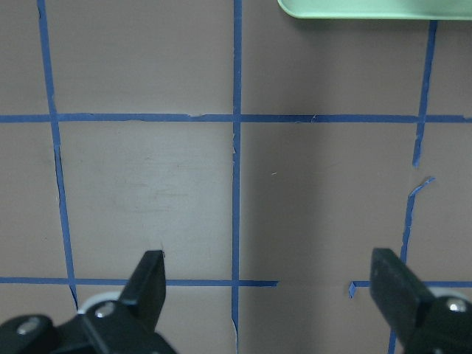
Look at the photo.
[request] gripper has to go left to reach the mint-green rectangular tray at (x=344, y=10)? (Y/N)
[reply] N
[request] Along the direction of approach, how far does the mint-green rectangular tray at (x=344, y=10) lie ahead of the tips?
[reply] 29.7 centimetres more.
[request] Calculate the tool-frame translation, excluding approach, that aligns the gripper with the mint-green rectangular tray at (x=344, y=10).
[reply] You'd move 10.4 centimetres right and 17.9 centimetres up.
